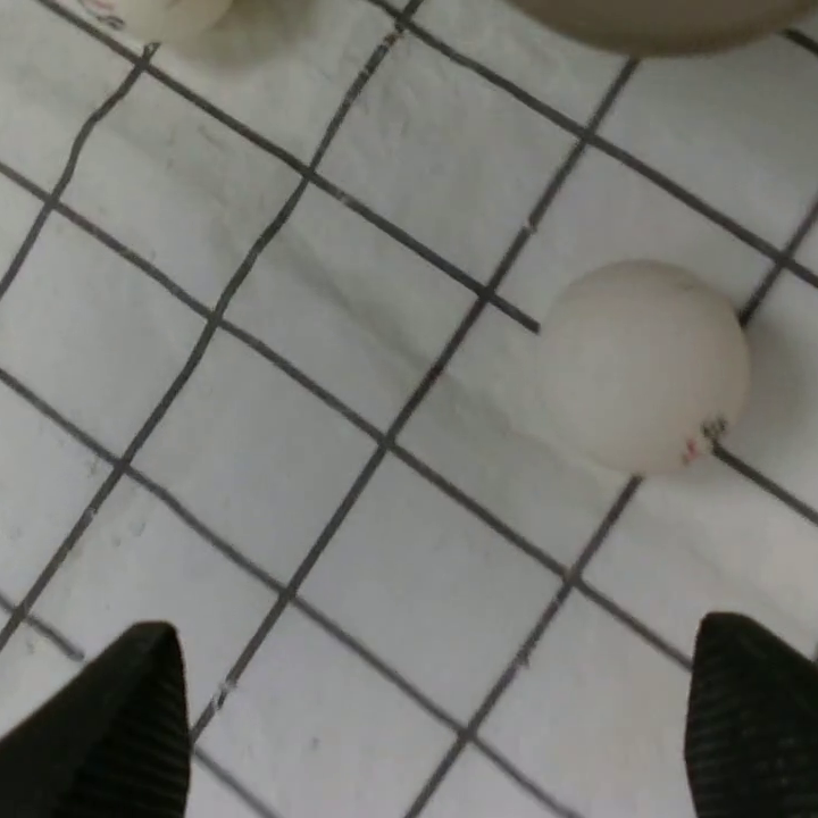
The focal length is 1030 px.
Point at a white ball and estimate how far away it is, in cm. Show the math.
Pixel: (642, 339)
Edge pixels: (641, 261), (648, 471)
Apparent size = √((648 − 641)² + (471 − 261)²) = 210 px
True size ≈ 4.1 cm
Depth = focal length × true size ÷ apparent size = 1030 × 4.1 ÷ 210 = 20.1 cm
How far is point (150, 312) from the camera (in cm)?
23.4
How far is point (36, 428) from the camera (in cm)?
23.7
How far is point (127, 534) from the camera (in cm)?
23.1
